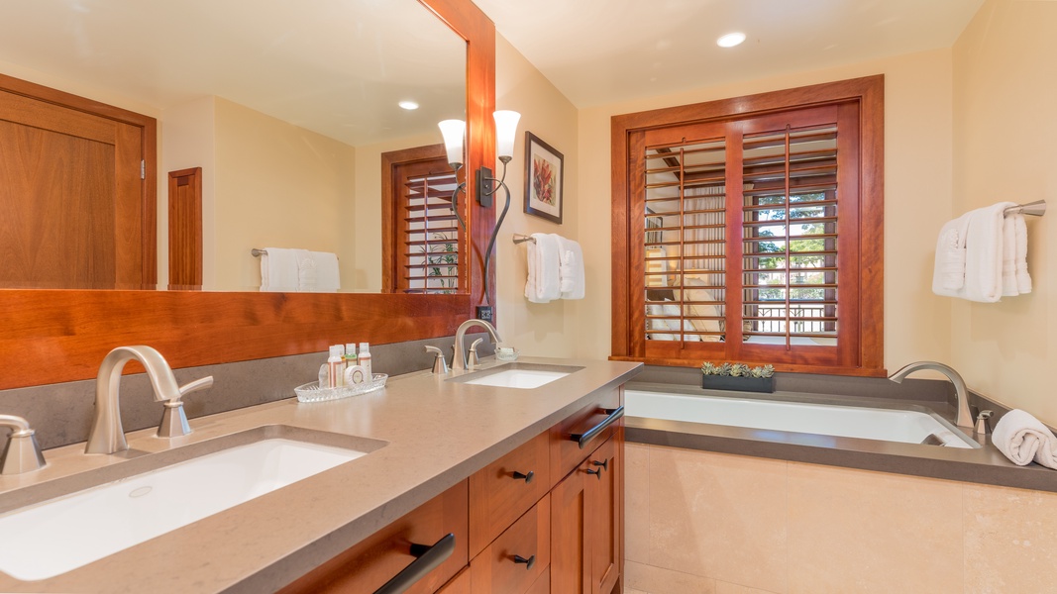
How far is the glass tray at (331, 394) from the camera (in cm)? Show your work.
Opposite edges: (295, 394), (386, 383)
Physical span ≈ 22.4 cm
Span in the image = √((386 - 295)² + (394 - 383)²) = 92 px
Focal length ≈ 500 px
Depth = focal length × physical span / span in the image = 500 × 22.4 / 92 = 121.7 cm
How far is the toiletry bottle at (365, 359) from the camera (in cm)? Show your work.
Opposite edges: (363, 342), (366, 381)
Physical span ≈ 10.7 cm
Span in the image = √((366 - 363)² + (381 - 342)²) = 39 px
Depth = focal length × physical span / span in the image = 500 × 10.7 / 39 = 137.2 cm
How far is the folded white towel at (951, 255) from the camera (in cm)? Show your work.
Opposite edges: (954, 218), (947, 296)
Physical span ≈ 31.5 cm
Span in the image = √((954 - 947)² + (296 - 218)²) = 78 px
Depth = focal length × physical span / span in the image = 500 × 31.5 / 78 = 201.9 cm
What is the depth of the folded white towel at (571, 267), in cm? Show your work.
Opposite edges: (568, 239), (573, 299)
Physical span ≈ 31.7 cm
Span in the image = √((573 - 568)² + (299 - 239)²) = 60 px
Depth = focal length × physical span / span in the image = 500 × 31.7 / 60 = 264.2 cm
